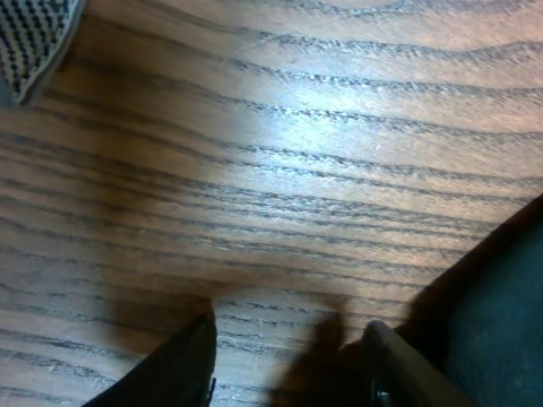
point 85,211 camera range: 0.09 m
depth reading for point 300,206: 0.10 m
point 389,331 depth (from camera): 0.08 m
